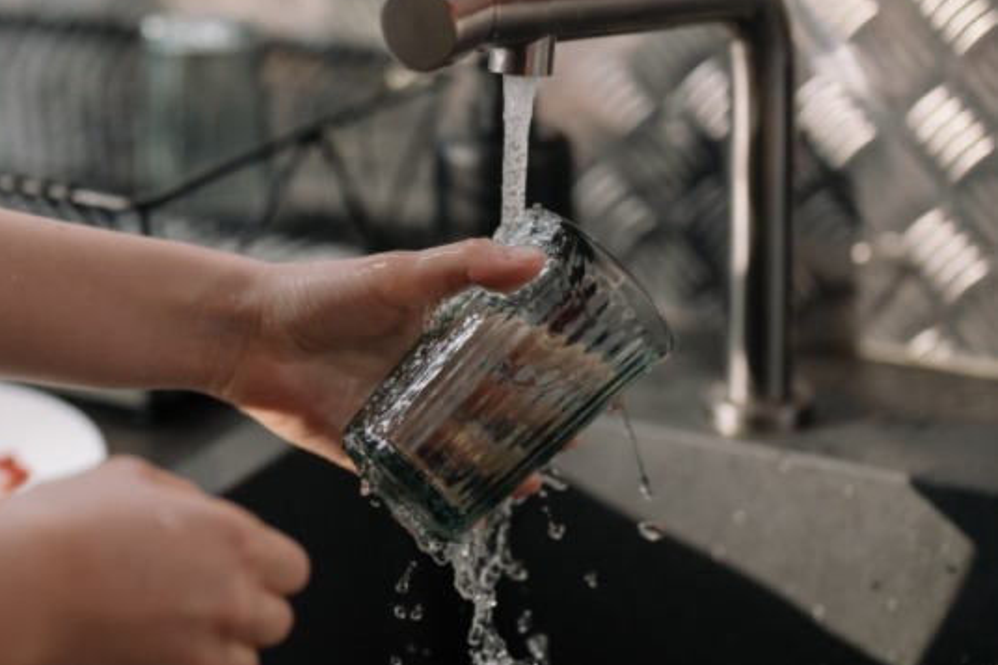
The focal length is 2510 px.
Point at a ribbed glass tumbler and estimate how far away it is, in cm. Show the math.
Location: (503, 382)
Edge pixels: (384, 502), (622, 267)
Size in pixels = √((622 − 384)² + (502 − 267)²) = 334 px
Actual size ≈ 9.0 cm
Distance from the camera = focal length × actual size ÷ size in pixels = 2510 × 9.0 ÷ 334 = 67.6 cm
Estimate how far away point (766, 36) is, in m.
0.803
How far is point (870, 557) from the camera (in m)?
0.817
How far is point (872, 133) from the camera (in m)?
0.890
